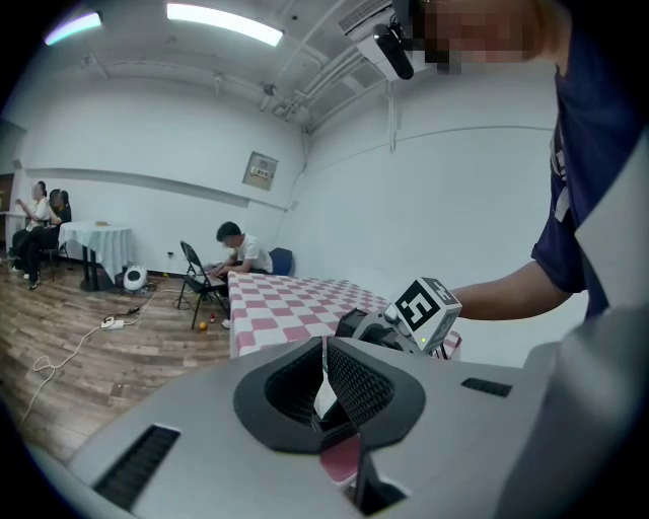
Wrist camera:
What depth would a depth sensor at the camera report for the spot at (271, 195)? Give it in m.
2.4
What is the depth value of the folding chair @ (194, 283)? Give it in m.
1.2
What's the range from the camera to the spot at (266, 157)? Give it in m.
2.2
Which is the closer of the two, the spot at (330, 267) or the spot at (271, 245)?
spot at (330, 267)
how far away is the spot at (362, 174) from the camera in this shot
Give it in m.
1.4
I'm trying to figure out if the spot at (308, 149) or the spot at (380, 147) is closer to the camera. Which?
spot at (380, 147)
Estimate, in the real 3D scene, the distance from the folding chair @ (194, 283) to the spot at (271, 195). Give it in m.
1.8
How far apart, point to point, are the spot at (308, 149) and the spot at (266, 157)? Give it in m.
0.8
